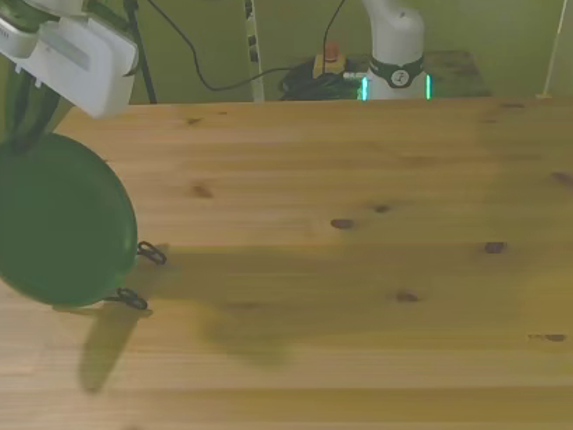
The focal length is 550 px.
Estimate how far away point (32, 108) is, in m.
0.542
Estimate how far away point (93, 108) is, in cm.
50.2
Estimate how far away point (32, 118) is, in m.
0.553
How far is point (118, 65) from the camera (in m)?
0.489
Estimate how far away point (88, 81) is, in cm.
49.6
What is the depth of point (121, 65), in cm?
49.2
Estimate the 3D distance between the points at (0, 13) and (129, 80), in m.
0.140
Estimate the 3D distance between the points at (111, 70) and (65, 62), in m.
0.052
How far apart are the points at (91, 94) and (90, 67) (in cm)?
2.4
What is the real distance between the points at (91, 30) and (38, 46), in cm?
6.7
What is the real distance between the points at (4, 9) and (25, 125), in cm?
11.4
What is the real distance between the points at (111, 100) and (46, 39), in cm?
8.2
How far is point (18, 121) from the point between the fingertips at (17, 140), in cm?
3.4
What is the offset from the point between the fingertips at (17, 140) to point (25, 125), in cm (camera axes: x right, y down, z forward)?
2.3, -1.6, -2.6
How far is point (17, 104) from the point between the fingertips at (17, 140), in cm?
4.8
